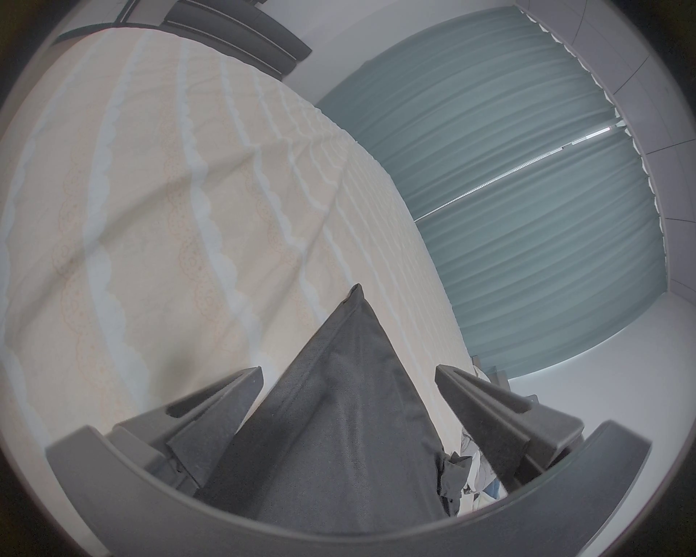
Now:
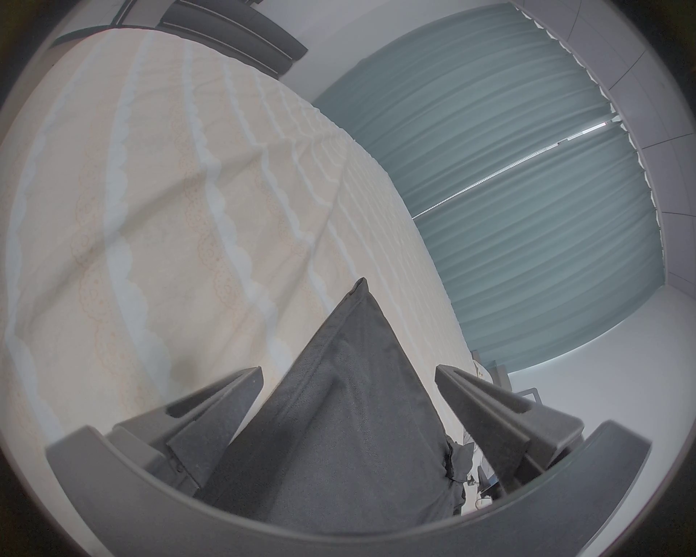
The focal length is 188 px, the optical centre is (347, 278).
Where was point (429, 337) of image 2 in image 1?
[428, 344]
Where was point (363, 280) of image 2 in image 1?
[358, 286]
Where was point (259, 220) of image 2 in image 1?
[247, 226]
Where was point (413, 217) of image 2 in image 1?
[415, 220]
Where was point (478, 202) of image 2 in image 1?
[481, 206]
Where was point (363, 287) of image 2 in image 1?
[357, 294]
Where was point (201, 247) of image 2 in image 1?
[182, 256]
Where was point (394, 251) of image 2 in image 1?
[394, 255]
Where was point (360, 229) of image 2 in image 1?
[358, 234]
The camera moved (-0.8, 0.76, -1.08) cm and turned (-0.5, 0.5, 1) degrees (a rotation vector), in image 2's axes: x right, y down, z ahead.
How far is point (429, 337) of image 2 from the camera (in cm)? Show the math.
Match in image 1: (428, 344)
Lens distortion: small
Corrected for the turn = (428, 344) rotated by (0.5, -0.5, -1) degrees = (427, 341)
Parallax in y = 341 - 337 = 4 px, too small to triangulate
Estimated depth ~ 43.6 cm
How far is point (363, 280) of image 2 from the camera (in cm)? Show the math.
Match in image 1: (358, 286)
Lens distortion: small
Corrected for the turn = (358, 286) rotated by (0.5, -0.5, -1) degrees = (356, 284)
Parallax in x = 356 - 363 = -7 px, too small to triangulate
Estimated depth ~ 25.8 cm
